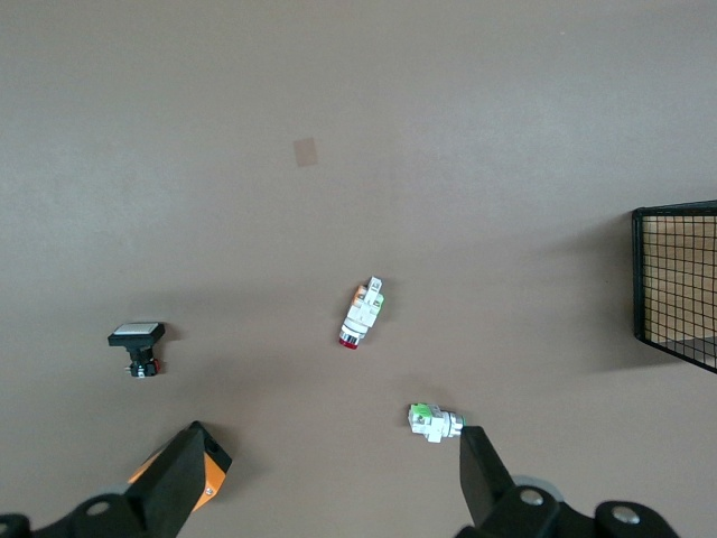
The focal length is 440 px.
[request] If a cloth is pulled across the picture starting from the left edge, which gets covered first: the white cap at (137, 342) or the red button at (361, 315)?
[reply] the white cap
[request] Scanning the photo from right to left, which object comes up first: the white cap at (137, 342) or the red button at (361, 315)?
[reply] the red button
